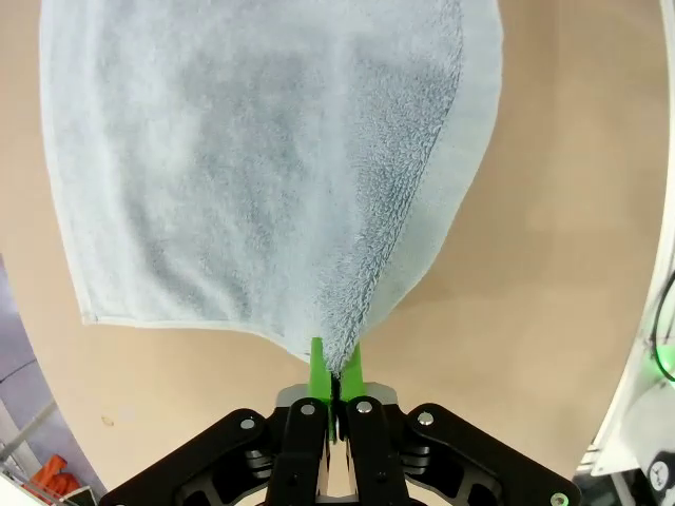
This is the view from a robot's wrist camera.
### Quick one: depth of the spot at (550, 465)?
It's roughly 10.5 in from the lens.

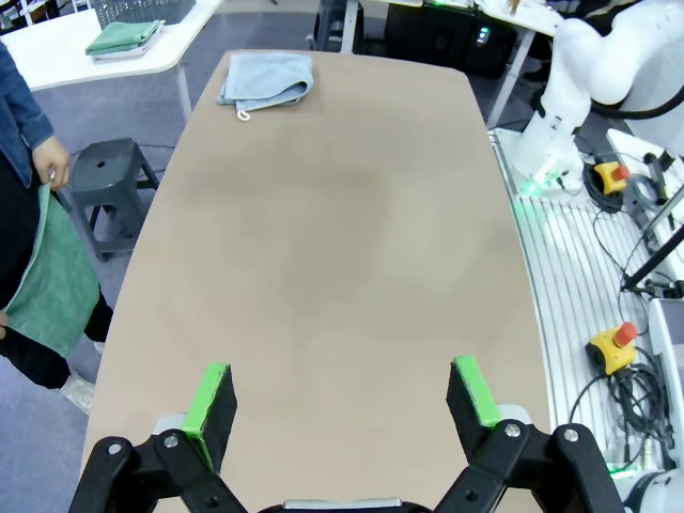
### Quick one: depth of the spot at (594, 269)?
It's roughly 29.8 in from the lens.

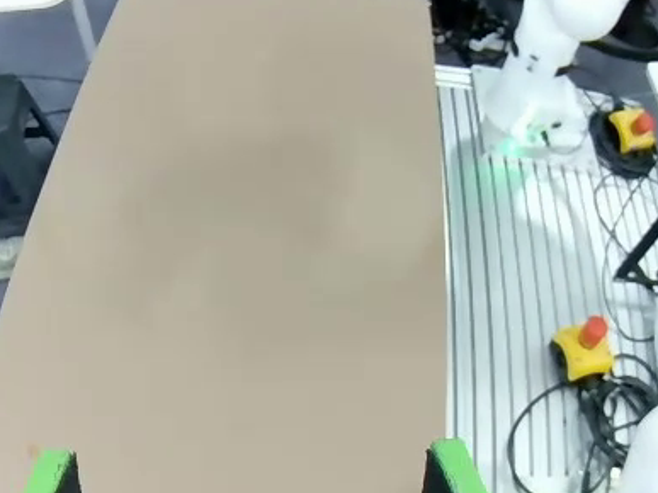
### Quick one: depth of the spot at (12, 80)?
It's roughly 63.4 in from the lens.

